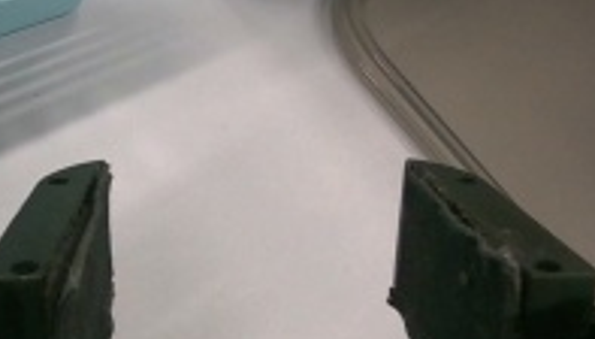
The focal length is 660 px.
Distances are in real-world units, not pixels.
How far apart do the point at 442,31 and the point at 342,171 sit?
0.287 feet

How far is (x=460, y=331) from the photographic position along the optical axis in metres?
0.09

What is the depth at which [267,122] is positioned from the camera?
20.4cm

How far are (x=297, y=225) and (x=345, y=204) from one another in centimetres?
1.9

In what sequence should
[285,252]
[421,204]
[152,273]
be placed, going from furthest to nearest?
[285,252], [152,273], [421,204]

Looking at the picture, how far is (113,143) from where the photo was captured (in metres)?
0.18

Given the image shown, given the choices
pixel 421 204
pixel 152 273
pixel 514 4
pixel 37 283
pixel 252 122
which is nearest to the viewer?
pixel 37 283

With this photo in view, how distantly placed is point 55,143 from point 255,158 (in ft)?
0.19

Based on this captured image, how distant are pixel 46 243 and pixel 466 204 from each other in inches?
2.13

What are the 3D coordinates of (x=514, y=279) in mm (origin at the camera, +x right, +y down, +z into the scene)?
(23, 12, 75)

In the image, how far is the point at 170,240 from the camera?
0.17m

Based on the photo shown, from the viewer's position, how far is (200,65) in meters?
0.20

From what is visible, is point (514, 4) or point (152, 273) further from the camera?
point (514, 4)

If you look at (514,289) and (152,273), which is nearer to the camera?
(514,289)

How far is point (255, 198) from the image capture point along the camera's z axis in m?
0.19

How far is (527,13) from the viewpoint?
11.57 inches

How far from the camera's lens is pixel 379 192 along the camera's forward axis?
208 mm

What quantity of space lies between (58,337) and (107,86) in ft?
0.42

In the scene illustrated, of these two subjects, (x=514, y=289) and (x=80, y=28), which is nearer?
(x=514, y=289)

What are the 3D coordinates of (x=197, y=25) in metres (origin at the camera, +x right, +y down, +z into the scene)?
(-0.033, -0.047, 0.214)

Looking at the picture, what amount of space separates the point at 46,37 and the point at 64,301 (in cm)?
13.4

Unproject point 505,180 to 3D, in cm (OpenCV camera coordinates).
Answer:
(6.9, 0.3, 23.1)

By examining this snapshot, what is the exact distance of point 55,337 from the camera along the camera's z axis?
0.225ft
